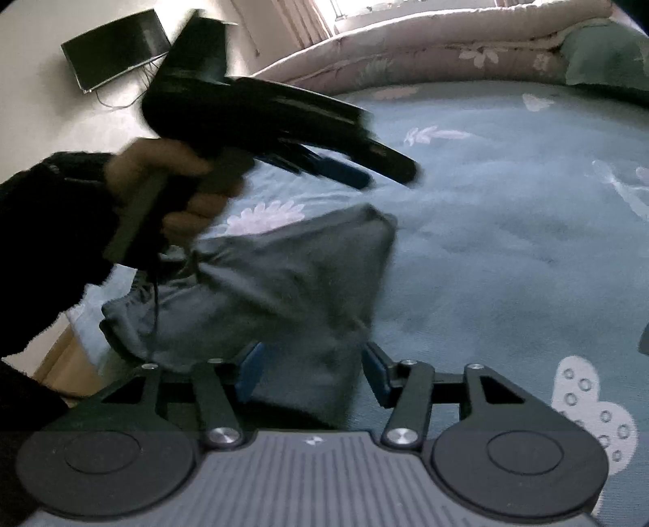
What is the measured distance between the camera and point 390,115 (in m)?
0.542

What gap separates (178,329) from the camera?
25.7 centimetres

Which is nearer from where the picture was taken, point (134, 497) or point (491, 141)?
point (134, 497)

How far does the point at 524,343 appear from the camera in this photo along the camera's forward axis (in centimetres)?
15.5

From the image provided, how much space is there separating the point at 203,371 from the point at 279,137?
4.77 inches

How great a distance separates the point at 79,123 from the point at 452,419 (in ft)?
6.549

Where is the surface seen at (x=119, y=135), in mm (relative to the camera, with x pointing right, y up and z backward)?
(-1189, 871, -1390)

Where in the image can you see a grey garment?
(280, 283)

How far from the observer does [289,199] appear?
1.351 feet

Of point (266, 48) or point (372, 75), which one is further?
point (266, 48)

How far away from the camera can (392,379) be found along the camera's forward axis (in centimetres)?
9.8

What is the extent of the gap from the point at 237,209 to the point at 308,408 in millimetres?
355

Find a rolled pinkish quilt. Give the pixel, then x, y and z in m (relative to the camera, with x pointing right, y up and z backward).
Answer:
(426, 44), at (0.319, 0.681, -0.636)

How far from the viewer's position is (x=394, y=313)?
0.214 m

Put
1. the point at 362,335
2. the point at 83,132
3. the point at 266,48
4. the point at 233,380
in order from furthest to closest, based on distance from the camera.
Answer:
the point at 266,48 → the point at 83,132 → the point at 362,335 → the point at 233,380

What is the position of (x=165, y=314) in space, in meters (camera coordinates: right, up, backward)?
(-0.154, -0.036, -0.281)

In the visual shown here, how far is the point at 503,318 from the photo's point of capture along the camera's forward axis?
0.174 metres

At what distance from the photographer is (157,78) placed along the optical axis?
0.423 ft

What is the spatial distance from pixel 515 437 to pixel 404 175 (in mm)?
150
